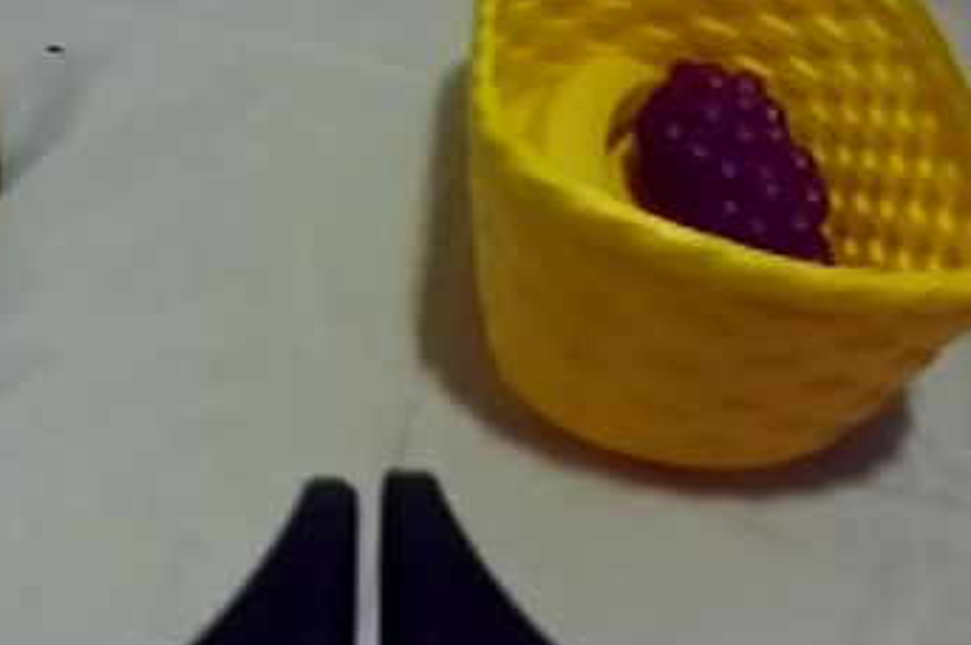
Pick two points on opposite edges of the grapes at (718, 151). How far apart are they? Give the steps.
Real span ≈ 7.3 cm
Endpoints: (636, 131), (820, 177)
Span in pixels = √((820 - 636)² + (177 - 131)²) = 190 px
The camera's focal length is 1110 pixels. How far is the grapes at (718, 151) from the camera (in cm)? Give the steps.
Depth = focal length · real span / span in pixels = 1110 · 7.3 / 190 = 42.6 cm
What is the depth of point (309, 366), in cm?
34.6
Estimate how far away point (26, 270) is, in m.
0.35
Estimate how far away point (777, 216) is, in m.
0.38
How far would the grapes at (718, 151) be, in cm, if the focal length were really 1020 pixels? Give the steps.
Depth = focal length · real span / span in pixels = 1020 · 7.3 / 190 = 39.2 cm
